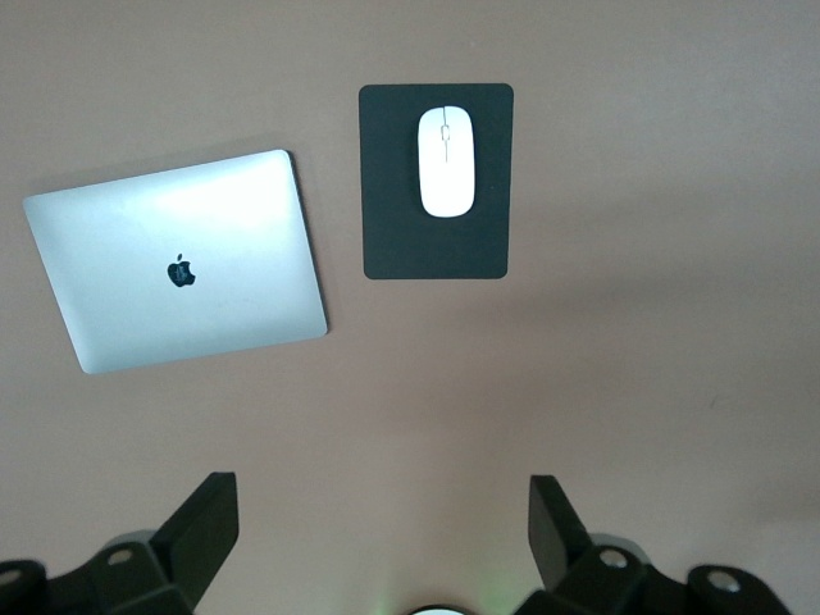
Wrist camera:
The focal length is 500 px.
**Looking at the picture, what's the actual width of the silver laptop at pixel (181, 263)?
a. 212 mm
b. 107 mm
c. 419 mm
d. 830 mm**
a

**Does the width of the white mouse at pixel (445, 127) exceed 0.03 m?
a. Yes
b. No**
a

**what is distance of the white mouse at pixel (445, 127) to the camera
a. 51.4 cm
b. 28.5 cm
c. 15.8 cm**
a

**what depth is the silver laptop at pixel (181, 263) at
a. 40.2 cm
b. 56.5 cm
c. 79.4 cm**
b

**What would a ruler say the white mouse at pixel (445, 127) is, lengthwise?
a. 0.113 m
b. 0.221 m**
a

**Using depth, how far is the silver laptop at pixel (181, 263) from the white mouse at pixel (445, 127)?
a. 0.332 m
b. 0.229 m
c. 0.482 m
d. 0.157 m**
a

